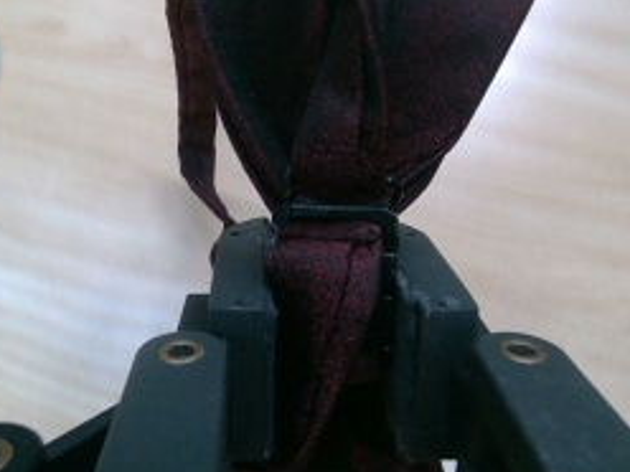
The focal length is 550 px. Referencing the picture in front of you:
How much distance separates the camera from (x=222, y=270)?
88 millimetres

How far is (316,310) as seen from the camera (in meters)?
0.085

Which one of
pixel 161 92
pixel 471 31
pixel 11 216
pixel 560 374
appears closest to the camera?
pixel 560 374

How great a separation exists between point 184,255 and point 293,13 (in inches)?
5.69

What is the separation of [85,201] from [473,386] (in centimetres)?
19.1

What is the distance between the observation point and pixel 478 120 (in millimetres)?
271

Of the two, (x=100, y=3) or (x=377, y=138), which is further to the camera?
(x=100, y=3)

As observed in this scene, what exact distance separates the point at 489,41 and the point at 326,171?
0.109ft

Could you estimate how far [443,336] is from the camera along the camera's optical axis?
0.078 m

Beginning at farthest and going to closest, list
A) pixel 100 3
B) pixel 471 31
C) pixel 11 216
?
pixel 100 3 → pixel 11 216 → pixel 471 31

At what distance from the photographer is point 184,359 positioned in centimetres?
7.0

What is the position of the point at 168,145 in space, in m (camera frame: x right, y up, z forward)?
(-0.065, 0.040, 0.240)

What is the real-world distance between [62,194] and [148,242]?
0.142 ft

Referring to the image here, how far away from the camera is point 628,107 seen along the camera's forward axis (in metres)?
0.288

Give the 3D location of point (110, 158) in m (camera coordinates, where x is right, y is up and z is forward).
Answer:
(-0.089, 0.034, 0.233)

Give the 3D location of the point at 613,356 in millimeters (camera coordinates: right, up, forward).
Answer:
(117, -47, 224)

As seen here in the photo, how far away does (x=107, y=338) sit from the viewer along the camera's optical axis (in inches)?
7.74

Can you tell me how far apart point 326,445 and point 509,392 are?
36 millimetres

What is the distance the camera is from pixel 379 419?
0.303ft

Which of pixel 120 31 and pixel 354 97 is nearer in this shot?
pixel 354 97

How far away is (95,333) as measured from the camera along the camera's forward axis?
0.646 feet

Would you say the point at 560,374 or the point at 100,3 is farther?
the point at 100,3
